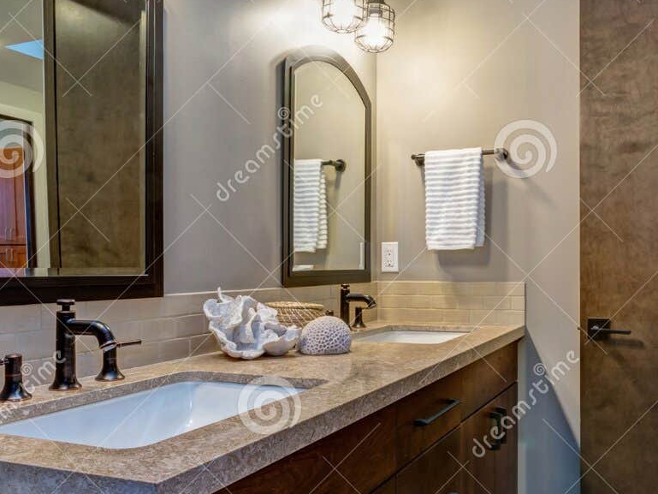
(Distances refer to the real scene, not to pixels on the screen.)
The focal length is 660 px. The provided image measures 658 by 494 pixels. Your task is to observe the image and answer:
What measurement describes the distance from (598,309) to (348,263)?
0.92 m

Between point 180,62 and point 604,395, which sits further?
point 604,395

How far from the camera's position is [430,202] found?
2.55m

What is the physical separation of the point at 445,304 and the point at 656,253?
0.81m

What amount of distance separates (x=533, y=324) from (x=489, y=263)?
0.94 feet

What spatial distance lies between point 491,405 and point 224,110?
48.0 inches

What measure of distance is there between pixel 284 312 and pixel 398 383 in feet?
2.06

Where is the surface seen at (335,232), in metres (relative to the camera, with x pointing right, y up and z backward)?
(0.03, 0.05, -2.42)

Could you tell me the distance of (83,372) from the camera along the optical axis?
1425 millimetres

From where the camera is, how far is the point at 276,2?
2.19 metres

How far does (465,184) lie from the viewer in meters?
2.48

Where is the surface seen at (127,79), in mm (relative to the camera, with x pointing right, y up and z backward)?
(-450, 376, -1610)

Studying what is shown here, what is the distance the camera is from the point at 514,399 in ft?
7.79

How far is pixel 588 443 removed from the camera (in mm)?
2226

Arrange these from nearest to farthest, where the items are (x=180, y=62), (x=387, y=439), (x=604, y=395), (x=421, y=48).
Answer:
(x=387, y=439) → (x=180, y=62) → (x=604, y=395) → (x=421, y=48)

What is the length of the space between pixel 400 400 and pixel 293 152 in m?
1.11

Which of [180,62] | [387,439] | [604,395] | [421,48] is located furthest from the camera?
[421,48]

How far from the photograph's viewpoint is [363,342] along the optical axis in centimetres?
201

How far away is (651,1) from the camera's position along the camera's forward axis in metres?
2.22

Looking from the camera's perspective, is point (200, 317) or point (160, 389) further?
point (200, 317)

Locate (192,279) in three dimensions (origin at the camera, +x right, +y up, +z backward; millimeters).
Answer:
(-348, -91, -1782)

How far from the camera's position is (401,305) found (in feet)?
8.80

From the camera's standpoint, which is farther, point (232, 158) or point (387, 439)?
point (232, 158)
